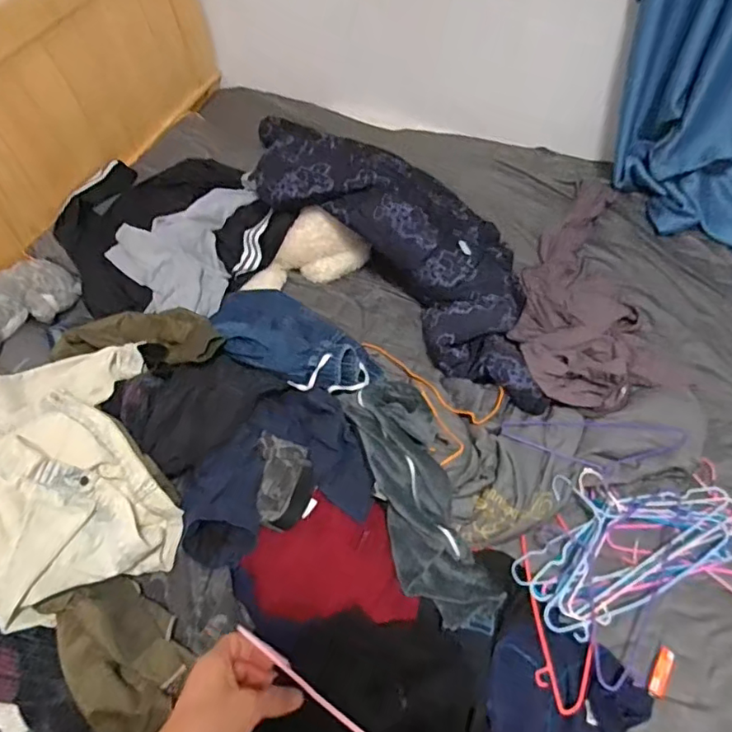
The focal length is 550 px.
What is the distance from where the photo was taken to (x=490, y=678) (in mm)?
899

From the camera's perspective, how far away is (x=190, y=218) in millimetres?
1373

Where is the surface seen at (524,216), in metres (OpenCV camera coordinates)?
(0.455, -0.429, 1.587)

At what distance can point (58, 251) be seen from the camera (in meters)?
1.402

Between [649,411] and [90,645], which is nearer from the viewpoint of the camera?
[90,645]

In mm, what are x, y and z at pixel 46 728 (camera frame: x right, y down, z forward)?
(-496, 562, 859)

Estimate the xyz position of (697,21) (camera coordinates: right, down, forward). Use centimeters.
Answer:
(76.0, -78.9, 126.9)

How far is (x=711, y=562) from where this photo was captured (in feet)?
3.384

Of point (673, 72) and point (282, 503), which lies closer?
point (282, 503)

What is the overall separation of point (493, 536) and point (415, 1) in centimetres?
198.1

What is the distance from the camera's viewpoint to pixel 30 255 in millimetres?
1370

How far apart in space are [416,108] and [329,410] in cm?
169.3

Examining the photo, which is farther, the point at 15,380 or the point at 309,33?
the point at 309,33

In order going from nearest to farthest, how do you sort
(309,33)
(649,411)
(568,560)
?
(568,560) < (649,411) < (309,33)

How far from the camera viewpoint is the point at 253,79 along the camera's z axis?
80.90 inches

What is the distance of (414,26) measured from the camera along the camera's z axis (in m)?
2.130

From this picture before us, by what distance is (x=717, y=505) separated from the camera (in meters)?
1.086

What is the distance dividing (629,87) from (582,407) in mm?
904

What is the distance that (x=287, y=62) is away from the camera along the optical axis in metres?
2.068

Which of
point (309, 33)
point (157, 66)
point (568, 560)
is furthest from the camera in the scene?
point (309, 33)

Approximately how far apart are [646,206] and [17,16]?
1.640 metres

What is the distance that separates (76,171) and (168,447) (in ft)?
2.897

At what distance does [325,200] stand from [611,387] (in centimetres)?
74.8
